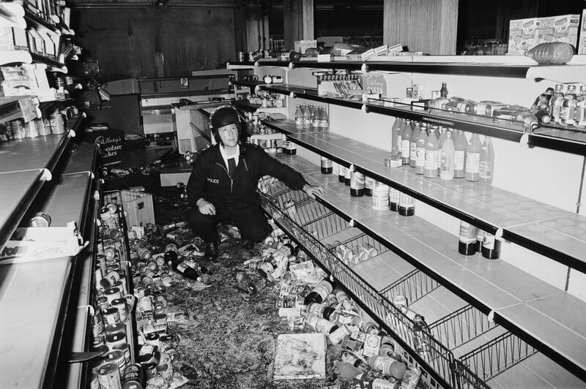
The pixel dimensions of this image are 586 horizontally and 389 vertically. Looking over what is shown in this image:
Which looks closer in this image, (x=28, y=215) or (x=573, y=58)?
(x=573, y=58)

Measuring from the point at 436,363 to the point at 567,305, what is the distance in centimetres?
78

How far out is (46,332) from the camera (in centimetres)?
172

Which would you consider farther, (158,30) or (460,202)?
(158,30)

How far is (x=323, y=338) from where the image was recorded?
11.2ft

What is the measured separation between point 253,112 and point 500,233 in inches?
193

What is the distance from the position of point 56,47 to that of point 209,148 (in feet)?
6.02

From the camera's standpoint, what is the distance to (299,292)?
4.00 metres

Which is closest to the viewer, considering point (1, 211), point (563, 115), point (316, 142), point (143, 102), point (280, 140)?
point (1, 211)

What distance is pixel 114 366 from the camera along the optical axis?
2.62m

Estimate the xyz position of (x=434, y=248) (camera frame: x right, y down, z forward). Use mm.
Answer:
(945, 366, 3047)

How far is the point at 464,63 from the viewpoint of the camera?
254cm

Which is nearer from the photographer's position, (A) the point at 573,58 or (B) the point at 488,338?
(A) the point at 573,58

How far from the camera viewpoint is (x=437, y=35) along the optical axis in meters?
3.46

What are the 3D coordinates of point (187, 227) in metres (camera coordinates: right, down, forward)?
(-1.35, 0.42, 5.82)

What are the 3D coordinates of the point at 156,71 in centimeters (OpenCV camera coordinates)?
(-419, -378, 1393)

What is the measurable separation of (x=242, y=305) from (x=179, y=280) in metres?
0.85

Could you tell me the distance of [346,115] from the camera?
4738 mm

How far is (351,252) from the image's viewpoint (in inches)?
146

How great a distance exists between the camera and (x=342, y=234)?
4375 millimetres

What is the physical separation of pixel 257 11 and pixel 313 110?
7.46 metres

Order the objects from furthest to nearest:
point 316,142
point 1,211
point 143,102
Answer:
point 143,102 → point 316,142 → point 1,211

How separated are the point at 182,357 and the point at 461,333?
6.42 feet
